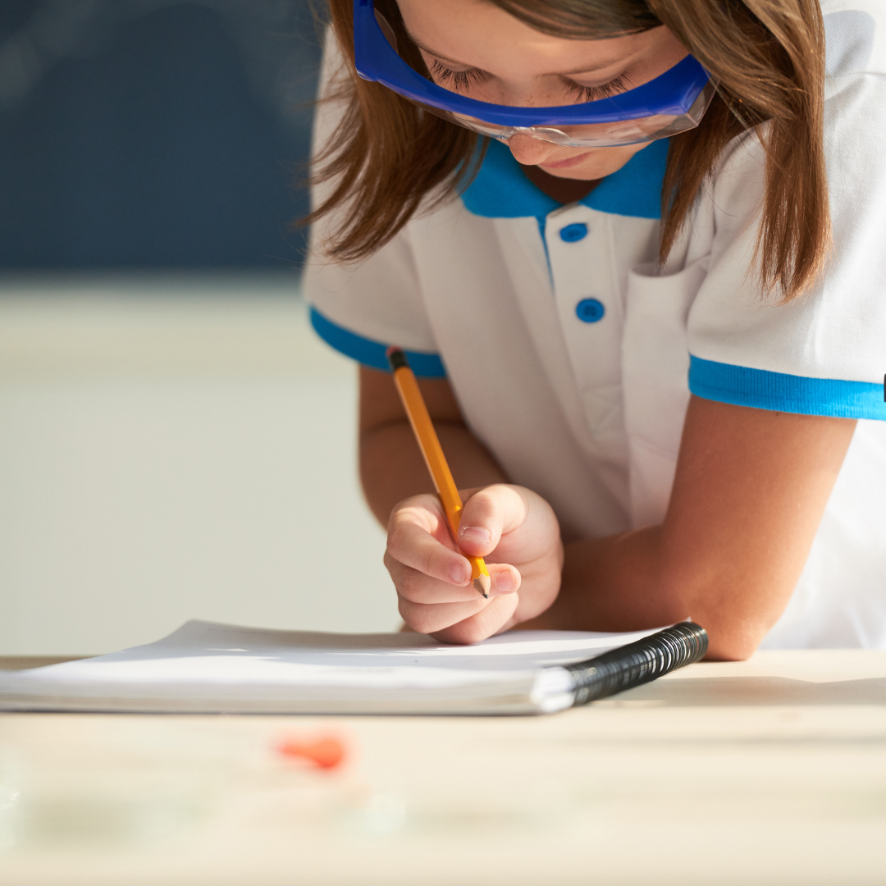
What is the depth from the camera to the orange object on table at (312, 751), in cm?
114.2
